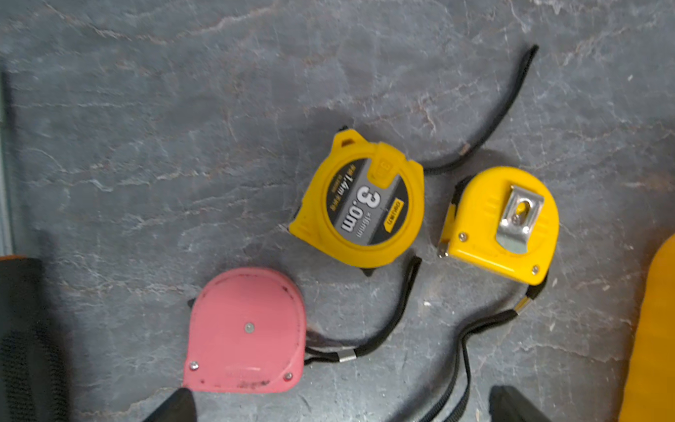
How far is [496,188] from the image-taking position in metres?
0.177

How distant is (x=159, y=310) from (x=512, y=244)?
0.631 ft

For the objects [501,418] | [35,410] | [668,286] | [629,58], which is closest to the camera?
[501,418]

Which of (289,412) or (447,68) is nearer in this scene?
(289,412)

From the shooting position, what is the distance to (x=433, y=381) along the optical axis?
0.187m

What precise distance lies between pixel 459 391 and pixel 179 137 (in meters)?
0.210

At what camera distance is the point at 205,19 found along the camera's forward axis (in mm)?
198

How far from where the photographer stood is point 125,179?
186mm

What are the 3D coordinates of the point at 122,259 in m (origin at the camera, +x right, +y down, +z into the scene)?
(-0.118, 0.025, 0.182)

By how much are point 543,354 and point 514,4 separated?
0.203 metres

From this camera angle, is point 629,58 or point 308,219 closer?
point 308,219

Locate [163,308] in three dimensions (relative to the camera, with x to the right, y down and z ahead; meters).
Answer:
(-0.095, 0.050, 0.180)

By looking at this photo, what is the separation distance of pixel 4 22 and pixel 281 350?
9.07 inches

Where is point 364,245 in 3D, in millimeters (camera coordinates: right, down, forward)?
(13, 16, 159)

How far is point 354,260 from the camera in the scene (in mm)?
160

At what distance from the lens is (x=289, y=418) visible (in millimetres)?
179

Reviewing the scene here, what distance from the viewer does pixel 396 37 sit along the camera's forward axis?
20.5cm

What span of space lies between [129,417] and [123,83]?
0.172 metres

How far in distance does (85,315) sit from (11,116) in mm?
111

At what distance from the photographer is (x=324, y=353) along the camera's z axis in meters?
0.176

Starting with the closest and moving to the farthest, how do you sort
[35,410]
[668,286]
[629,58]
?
[35,410] < [668,286] < [629,58]

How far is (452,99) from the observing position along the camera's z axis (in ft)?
0.668

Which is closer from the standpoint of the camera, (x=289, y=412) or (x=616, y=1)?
(x=289, y=412)
